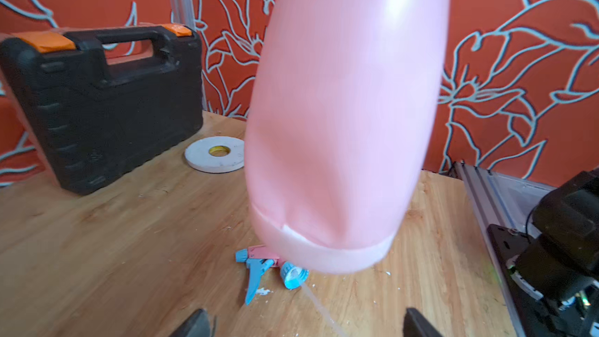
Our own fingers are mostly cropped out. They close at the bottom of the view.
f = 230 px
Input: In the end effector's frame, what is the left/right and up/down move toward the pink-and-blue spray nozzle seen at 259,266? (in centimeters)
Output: The sideways and vertical offset from the gripper's axis to the pink-and-blue spray nozzle seen at 259,266 is 5.8 cm left and 11.6 cm down.
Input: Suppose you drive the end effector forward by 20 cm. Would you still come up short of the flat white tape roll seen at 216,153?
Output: yes
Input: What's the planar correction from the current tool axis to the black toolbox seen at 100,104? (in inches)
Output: Aligning the claw with the black toolbox seen at 100,104 in the end effector's frame takes 11.0 in left and 1.5 in up.
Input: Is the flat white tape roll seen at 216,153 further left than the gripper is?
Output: yes
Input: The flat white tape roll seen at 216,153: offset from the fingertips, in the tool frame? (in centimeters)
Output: Using the gripper's own axes, the move from the fingertips to the flat white tape roll seen at 216,153 is 18.5 cm left, 6.7 cm down and 38.5 cm forward.
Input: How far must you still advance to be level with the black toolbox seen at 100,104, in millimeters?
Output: Roughly 264 mm.
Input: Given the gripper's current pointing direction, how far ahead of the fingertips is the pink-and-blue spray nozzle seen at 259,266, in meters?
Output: About 0.147 m.
